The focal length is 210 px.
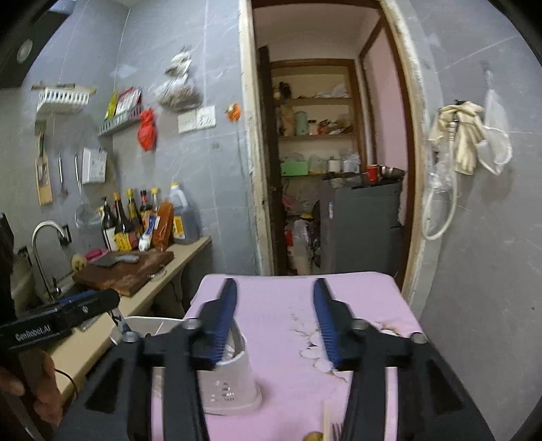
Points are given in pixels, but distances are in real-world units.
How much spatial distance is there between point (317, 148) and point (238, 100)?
1448 millimetres

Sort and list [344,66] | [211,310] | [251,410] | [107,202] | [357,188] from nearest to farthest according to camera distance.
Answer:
1. [211,310]
2. [251,410]
3. [107,202]
4. [357,188]
5. [344,66]

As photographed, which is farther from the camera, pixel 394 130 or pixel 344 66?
pixel 344 66

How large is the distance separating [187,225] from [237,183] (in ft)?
0.87

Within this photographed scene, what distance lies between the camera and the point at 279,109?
1889 millimetres

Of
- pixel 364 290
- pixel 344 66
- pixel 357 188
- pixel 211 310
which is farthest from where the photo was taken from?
pixel 344 66

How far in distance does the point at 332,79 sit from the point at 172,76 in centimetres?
177.8

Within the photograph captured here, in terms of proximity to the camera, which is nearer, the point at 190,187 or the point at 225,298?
the point at 225,298

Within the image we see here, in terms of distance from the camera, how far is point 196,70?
700mm

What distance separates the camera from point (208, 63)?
0.69 meters

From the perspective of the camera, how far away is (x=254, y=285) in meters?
0.50

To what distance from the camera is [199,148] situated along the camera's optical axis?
799mm

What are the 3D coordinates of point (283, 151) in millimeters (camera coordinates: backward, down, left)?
(-2062, -693, -127)

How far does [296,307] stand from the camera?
41.7cm

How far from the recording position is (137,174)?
0.86m

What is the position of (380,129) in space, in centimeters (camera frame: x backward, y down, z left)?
(-147.5, -76.3, -90.7)

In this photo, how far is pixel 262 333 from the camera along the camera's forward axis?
353mm

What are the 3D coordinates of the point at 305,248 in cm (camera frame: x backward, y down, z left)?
(-179.7, 24.2, -29.6)

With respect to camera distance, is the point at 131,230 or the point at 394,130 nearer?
the point at 131,230

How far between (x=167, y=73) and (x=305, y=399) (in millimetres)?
1063

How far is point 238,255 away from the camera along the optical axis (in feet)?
2.99

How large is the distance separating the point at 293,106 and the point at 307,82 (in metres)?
0.31

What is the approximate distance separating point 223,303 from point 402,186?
51.56 inches
